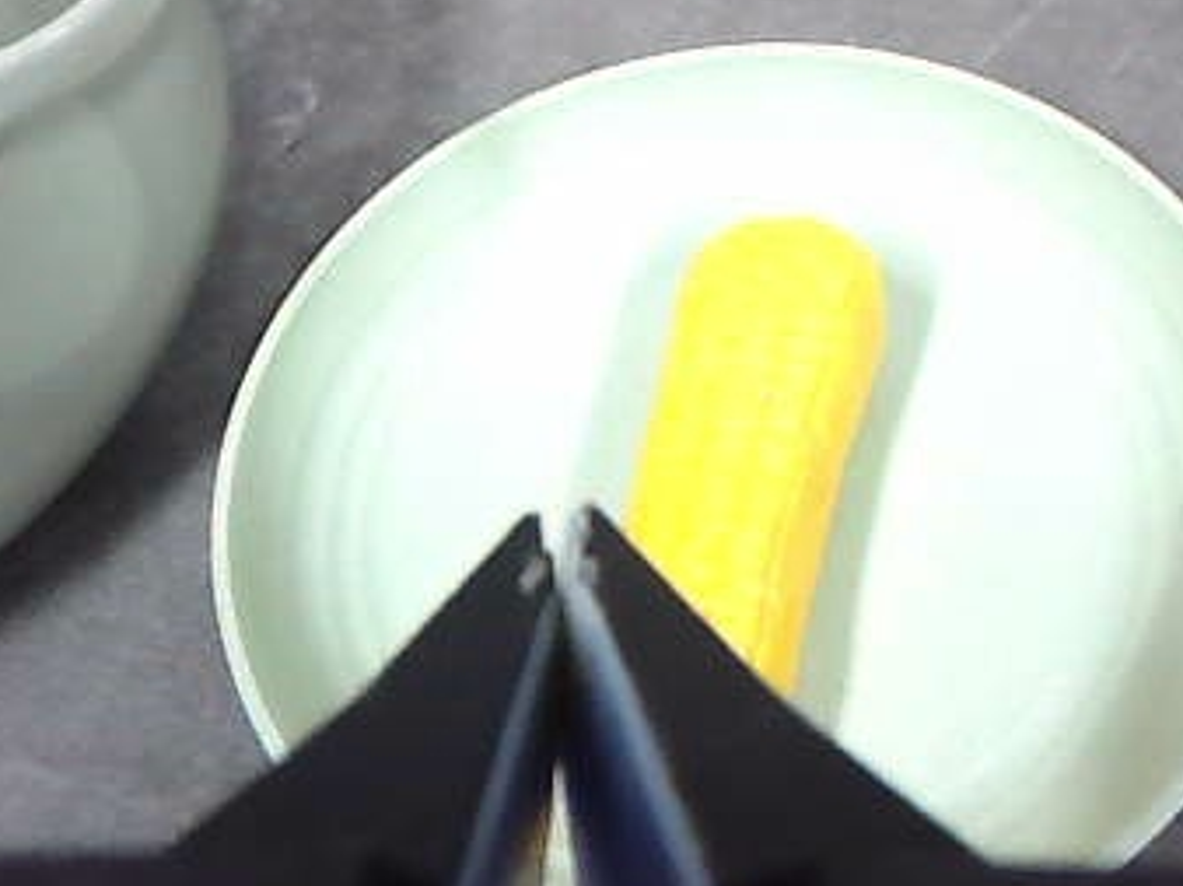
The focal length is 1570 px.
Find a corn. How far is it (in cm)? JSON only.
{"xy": [782, 306], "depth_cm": 29.3}
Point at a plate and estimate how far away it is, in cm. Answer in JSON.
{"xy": [1062, 565], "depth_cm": 29.1}
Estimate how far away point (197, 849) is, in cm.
8.0
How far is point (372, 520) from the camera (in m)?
0.323
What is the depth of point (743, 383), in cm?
28.4
